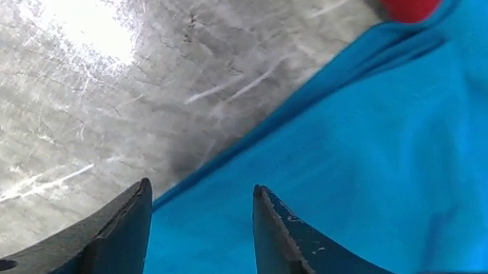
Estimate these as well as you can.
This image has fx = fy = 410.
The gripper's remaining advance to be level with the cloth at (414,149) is 1.1 in.
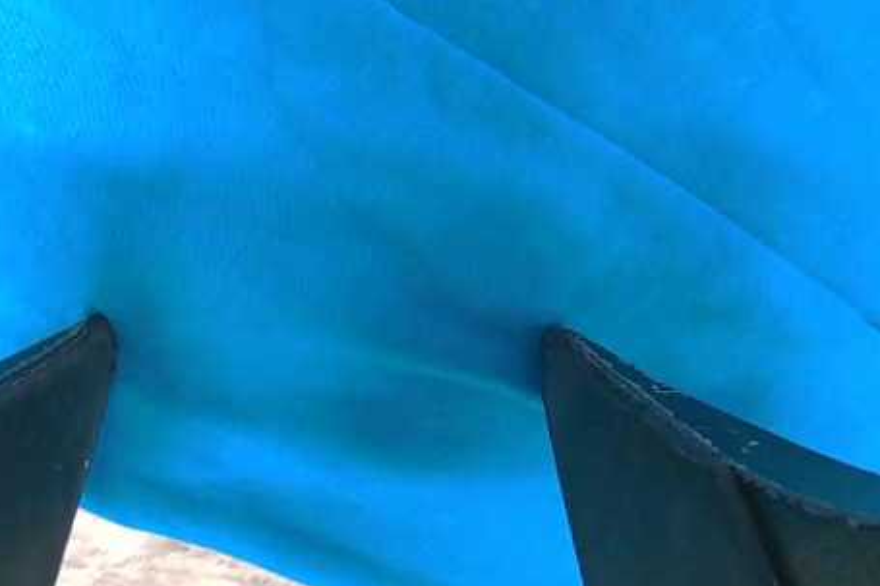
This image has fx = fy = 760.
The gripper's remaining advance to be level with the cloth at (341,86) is 0.8 in.
